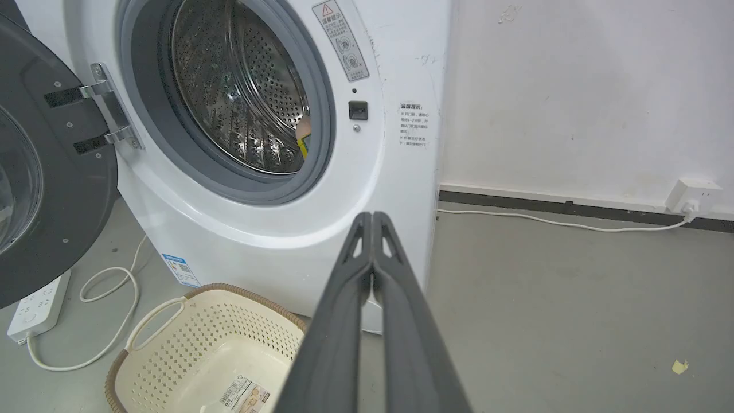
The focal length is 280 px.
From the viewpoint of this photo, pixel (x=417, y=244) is 40.0 centimetres away.
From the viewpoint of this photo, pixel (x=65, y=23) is 36.4 centimetres away.
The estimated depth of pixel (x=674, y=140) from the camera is 67.4 centimetres.
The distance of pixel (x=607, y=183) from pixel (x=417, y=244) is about 74.2 centimetres.
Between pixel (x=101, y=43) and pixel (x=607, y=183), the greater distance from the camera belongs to pixel (x=607, y=183).
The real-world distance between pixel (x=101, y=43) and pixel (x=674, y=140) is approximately 121.2 centimetres.
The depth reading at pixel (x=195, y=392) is 52.6 centimetres.
